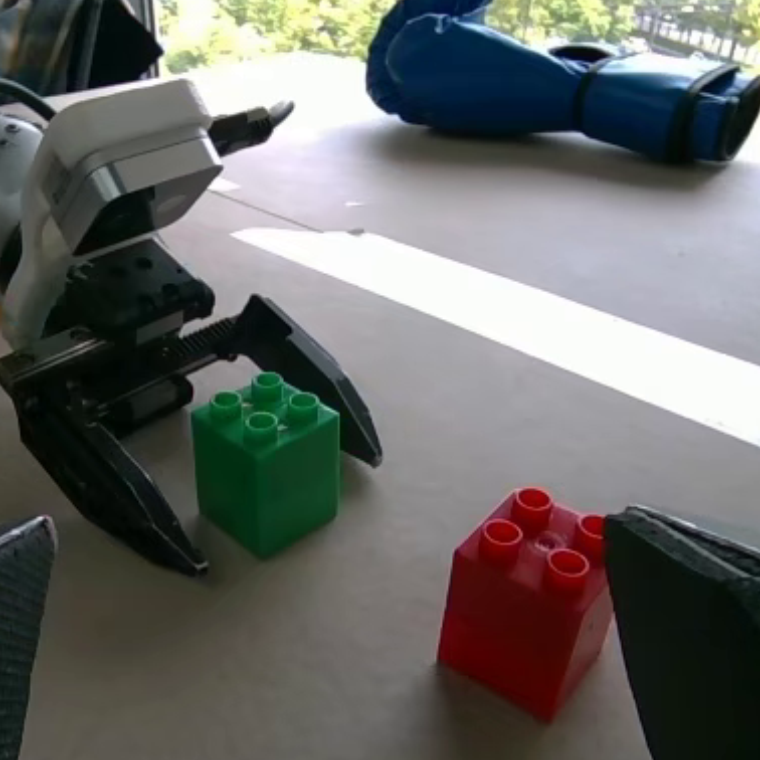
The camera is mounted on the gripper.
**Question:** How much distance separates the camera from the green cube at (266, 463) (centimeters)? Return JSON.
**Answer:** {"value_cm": 21.6}

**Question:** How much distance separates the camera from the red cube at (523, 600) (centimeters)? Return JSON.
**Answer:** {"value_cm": 17.6}

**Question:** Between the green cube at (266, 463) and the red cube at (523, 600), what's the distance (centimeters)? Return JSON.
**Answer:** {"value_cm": 7.5}

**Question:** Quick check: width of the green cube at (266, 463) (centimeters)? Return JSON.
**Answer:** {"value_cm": 4.3}

